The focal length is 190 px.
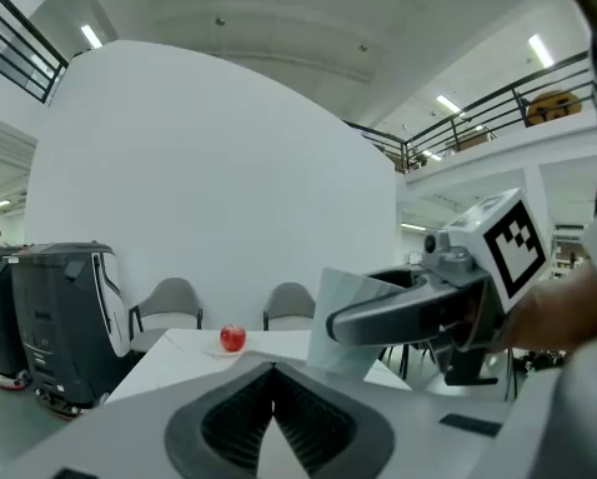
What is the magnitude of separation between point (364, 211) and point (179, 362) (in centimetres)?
171.9

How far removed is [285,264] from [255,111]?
52.55 inches

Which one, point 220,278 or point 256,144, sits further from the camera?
point 256,144

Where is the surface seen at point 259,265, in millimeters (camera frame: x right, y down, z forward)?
(-305, 202, 1433)

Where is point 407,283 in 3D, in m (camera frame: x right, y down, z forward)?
(0.115, 0.042, 0.183)

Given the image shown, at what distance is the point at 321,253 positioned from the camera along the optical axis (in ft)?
5.189

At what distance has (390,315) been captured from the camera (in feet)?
0.360

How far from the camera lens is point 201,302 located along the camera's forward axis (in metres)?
1.287

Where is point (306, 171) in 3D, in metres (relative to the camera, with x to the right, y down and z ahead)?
(0.074, -0.566, 1.578)

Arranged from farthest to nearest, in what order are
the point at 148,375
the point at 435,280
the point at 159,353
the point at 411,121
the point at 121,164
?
the point at 411,121 → the point at 121,164 → the point at 159,353 → the point at 148,375 → the point at 435,280

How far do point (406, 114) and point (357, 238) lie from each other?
5866 mm

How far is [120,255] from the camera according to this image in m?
1.114

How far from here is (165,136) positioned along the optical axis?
1.275m

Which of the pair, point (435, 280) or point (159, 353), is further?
point (159, 353)

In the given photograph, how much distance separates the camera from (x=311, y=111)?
1.630 m

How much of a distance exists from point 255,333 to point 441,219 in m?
6.198

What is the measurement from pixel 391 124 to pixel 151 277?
293.45 inches

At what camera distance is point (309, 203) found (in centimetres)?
157.0

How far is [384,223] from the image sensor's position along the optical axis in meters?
1.776

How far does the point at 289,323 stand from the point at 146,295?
1.177 m

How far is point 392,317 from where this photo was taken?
0.358ft

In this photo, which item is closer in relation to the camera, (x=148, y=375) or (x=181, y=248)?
(x=148, y=375)

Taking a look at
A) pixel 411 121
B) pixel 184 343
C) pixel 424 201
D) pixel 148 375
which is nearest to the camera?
pixel 148 375
